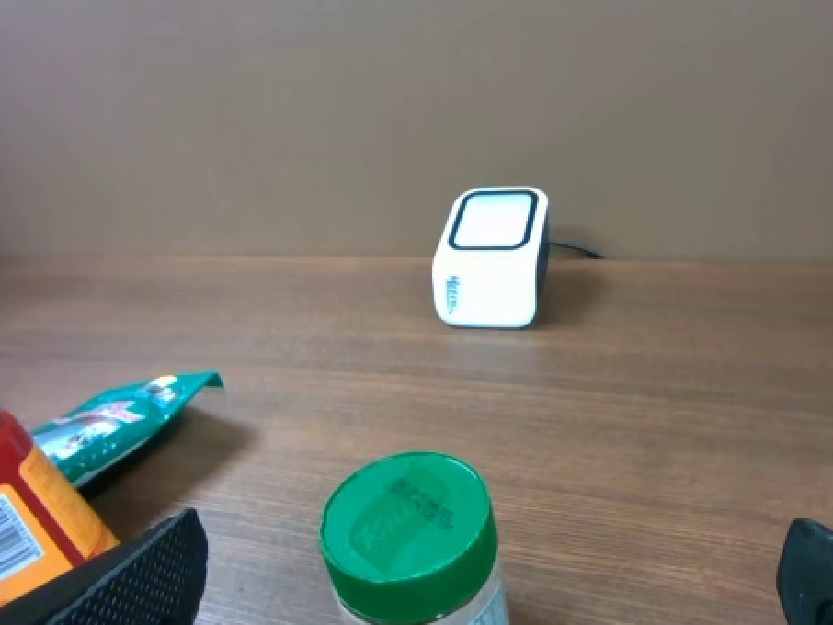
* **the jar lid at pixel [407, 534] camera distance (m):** 0.214
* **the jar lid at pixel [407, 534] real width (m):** 0.061
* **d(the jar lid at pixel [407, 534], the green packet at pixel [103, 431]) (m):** 0.256
